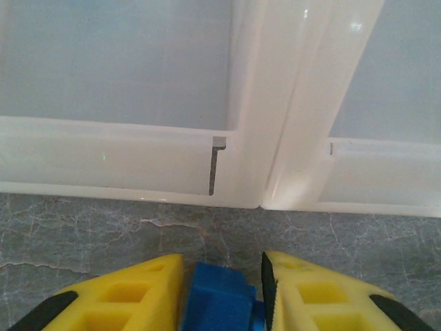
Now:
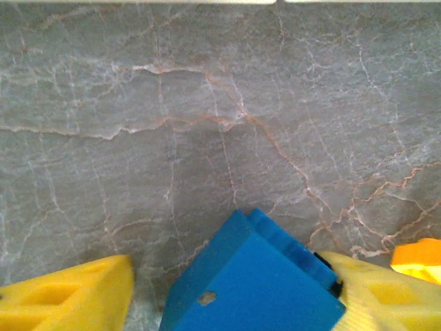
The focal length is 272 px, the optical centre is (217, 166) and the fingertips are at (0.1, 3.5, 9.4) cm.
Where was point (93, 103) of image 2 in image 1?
[104, 247]
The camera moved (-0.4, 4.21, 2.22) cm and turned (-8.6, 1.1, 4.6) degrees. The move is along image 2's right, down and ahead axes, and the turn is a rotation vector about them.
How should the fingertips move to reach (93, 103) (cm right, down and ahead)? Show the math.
Match in image 1: (104, 247)
Lens distortion: small
With the camera's turn undone = (104, 247) rotated by (8.6, -1.1, -4.6) degrees = (107, 213)
Parallax in y = 213 - 103 = 110 px
Pixels from centre = 213 - 166 = 47 px
Depth = (focal length * move down - pixels from centre * move ahead) / parallax = (272 * 4.21 - 47 * 2.22) / 110 = (1145.12 - 104.34) / 110 = 1040.78 / 110 = 9.5 cm
Right of the camera = (x - centre x) * depth / focal length = (93 - 217) * 9.5 / 272 = -4.3 cm
Down from the camera = (y - centre y) * depth / focal length = (103 - 166) * 9.5 / 272 = -2.2 cm
From the fingertips = (right, down, depth) - fingertips = (-4.3, -2.2, 9.5) - (0.1, 3.5, 9.4) = (-4.4, -5.7, 0.1) cm
If I closed now, would that point be between the fingertips? no
